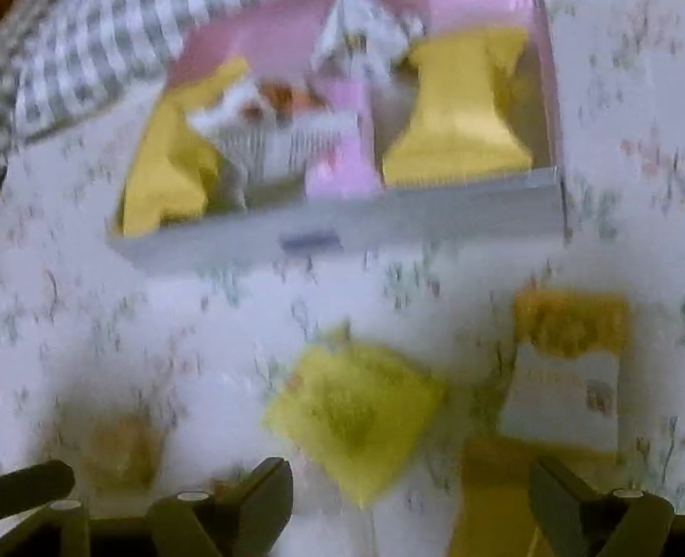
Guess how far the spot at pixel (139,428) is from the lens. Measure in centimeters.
~28.0cm
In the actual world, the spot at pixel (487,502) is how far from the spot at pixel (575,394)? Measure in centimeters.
~5.4cm
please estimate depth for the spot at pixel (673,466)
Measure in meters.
~0.190m
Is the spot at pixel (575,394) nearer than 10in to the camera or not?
yes
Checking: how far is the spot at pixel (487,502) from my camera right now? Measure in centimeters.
~20.3cm
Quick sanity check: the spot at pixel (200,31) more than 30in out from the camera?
no
